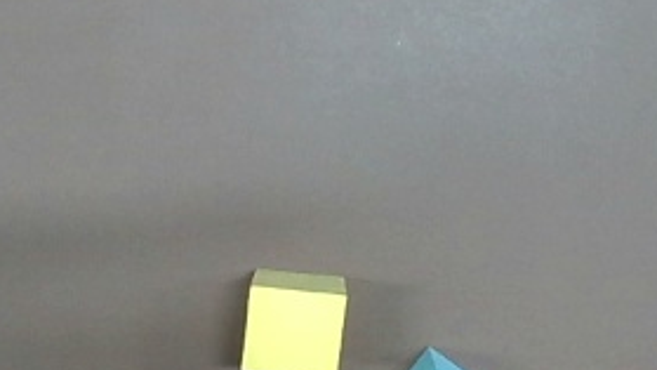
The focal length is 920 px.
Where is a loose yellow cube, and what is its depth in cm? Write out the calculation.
Pixel: (295, 326)
Edge pixels: (246, 320), (344, 331)
Span in pixels = sqrt((344 - 246)**2 + (331 - 320)**2) = 99 px
True span ~ 6.4 cm
Depth = focal length * true span / span in pixels = 920 * 6.4 / 99 = 59.5 cm
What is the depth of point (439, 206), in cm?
64.5
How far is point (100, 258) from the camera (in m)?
0.651
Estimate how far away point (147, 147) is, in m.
0.642
